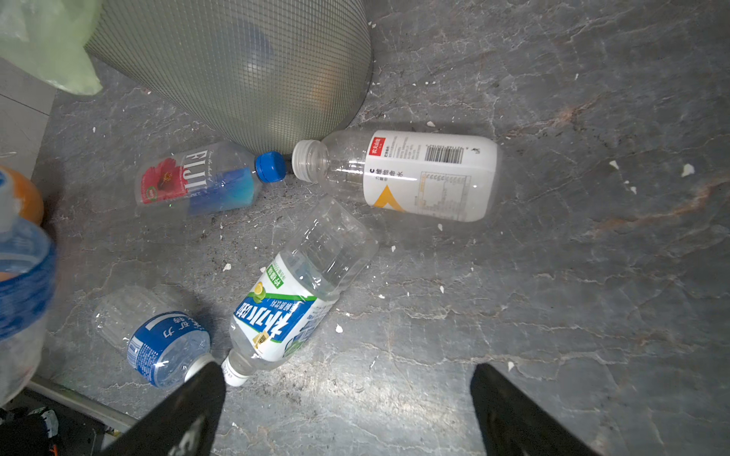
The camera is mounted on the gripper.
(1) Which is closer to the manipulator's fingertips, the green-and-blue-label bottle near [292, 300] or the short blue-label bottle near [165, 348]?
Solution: The green-and-blue-label bottle.
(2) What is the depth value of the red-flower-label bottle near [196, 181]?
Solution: 10.6 inches.
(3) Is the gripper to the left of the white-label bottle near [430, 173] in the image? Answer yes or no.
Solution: Yes.
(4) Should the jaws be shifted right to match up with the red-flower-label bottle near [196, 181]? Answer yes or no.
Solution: No.
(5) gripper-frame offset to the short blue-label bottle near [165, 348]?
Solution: 7.5 inches left, 5.1 inches down, 4.6 inches forward.
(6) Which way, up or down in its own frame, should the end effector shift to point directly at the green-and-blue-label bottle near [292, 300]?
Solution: Down.
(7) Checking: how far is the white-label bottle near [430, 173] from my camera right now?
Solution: 7.9 inches.
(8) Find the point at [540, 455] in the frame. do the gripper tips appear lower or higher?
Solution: Higher.
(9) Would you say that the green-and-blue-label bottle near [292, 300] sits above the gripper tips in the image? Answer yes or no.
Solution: Yes.
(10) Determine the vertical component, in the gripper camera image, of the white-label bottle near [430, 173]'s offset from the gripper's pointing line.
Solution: 1.3 inches up.
